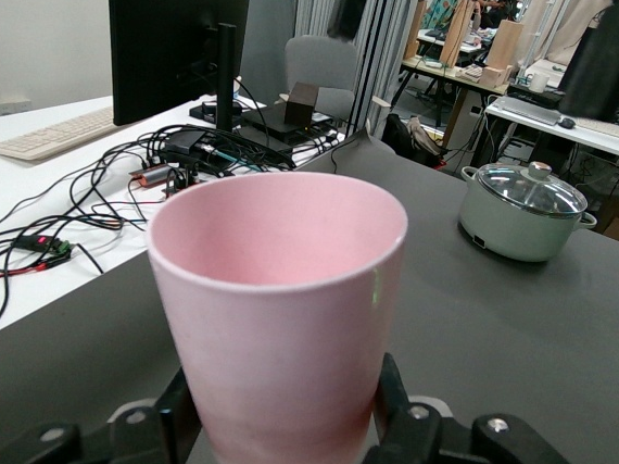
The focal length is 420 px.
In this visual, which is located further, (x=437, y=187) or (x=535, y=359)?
(x=437, y=187)

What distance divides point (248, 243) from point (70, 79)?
8.445ft

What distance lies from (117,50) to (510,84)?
2.195 meters

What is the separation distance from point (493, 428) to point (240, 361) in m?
0.065

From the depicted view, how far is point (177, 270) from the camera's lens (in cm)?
9.0

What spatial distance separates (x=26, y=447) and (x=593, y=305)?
0.982 meters

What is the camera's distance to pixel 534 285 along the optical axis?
864 millimetres

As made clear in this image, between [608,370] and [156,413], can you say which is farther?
[608,370]

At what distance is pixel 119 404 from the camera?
0.516 meters

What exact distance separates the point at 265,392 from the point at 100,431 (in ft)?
0.166

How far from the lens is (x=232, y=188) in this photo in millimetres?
138

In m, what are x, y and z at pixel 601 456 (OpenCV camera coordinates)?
(0.396, 0.306, 0.560)

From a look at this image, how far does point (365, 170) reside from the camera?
3.889 feet

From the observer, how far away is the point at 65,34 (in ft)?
7.043

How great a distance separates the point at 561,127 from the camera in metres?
1.975

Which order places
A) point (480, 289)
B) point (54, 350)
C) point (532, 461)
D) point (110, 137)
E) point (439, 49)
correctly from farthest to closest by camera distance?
1. point (439, 49)
2. point (110, 137)
3. point (480, 289)
4. point (54, 350)
5. point (532, 461)

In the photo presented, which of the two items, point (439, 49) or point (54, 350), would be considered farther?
point (439, 49)

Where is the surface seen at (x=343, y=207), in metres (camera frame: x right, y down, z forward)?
(0.012, -0.009, 0.145)

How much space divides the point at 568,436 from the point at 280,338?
2.187 feet

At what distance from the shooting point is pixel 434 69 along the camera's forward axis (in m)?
2.483

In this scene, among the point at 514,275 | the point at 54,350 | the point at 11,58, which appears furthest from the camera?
the point at 11,58

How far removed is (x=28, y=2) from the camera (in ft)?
6.441

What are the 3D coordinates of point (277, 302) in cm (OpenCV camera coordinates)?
(-0.6, 1.4, 8.4)
